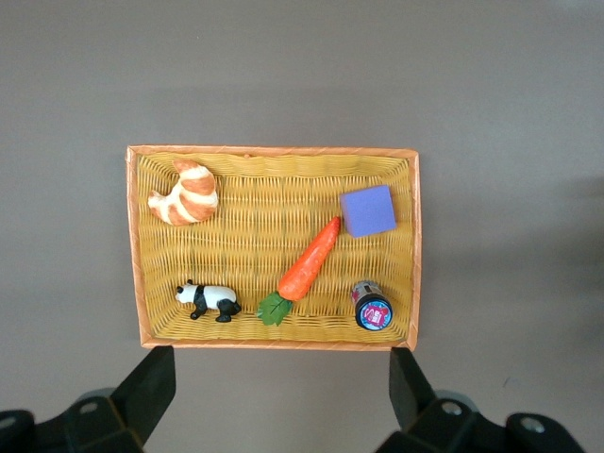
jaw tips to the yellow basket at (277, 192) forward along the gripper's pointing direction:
397 mm.
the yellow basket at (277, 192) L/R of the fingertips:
Left.
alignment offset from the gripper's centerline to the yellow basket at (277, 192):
31 mm to the left / 84 mm up.
